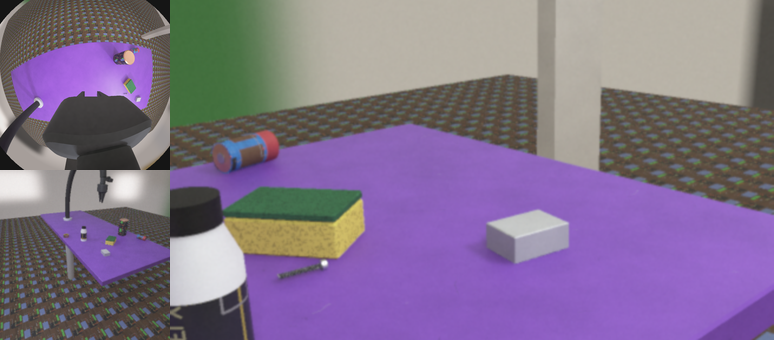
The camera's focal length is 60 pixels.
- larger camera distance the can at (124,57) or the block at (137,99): the block
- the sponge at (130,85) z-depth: 337 mm
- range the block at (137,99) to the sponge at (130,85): 173 mm
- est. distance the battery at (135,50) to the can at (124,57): 189 mm
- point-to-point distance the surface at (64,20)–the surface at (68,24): 185 mm
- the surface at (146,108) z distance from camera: 1404 mm
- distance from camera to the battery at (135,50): 276 mm
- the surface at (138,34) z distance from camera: 846 mm
